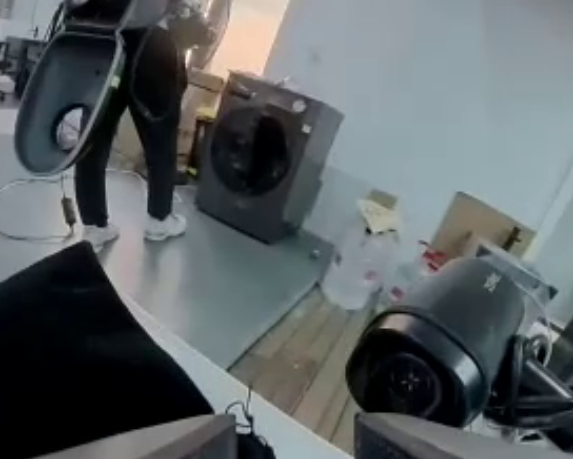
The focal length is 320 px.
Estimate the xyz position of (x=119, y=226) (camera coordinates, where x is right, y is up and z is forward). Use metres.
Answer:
(-0.832, 0.025, 1.495)

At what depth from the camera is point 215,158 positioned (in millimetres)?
1865

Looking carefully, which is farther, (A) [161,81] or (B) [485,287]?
(A) [161,81]

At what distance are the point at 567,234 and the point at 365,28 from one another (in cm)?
204.7

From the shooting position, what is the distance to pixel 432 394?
122 millimetres

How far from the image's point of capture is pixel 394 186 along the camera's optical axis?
86.58 inches

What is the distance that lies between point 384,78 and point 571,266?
1892 millimetres

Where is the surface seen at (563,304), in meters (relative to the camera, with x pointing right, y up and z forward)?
(2.007, -0.510, 1.791)

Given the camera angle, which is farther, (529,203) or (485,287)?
(529,203)

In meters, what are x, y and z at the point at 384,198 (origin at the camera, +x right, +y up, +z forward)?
(0.710, 0.229, 2.245)

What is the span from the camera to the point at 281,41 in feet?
7.720

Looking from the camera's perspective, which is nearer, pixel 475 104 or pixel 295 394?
pixel 295 394

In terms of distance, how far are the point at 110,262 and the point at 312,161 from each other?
120.0 cm

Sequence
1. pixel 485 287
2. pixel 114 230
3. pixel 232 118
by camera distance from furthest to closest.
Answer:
pixel 232 118 > pixel 114 230 > pixel 485 287

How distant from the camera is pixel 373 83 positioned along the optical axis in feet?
7.017

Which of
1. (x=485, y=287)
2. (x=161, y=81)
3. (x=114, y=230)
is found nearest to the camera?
(x=485, y=287)

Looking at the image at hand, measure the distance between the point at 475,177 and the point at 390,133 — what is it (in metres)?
0.663

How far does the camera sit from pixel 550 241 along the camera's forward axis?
1.791 meters

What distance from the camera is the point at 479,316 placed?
5.39 inches

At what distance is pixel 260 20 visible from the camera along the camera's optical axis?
2688 mm

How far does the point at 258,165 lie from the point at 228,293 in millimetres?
780

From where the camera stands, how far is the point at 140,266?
4.193 ft

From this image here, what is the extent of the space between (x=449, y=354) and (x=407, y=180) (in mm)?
2223
